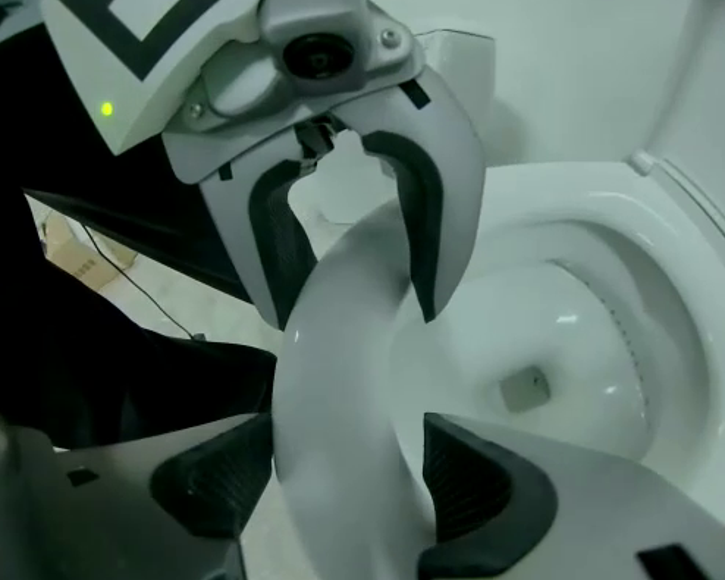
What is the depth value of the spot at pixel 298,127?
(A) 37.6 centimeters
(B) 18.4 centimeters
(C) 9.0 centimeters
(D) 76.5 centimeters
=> C
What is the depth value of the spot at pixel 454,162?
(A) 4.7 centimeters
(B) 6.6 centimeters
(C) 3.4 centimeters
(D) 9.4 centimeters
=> D
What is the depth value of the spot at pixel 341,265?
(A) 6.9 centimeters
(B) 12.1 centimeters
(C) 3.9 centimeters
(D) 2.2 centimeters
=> B
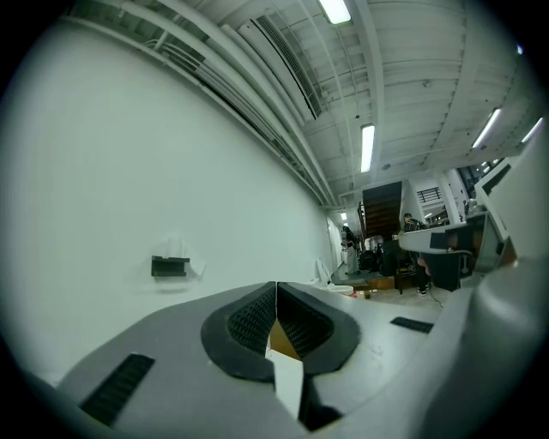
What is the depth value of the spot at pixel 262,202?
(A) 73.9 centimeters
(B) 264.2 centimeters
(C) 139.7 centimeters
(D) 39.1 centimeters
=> C
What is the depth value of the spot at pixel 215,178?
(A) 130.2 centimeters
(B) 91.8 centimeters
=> B
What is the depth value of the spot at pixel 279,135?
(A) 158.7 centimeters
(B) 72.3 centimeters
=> A
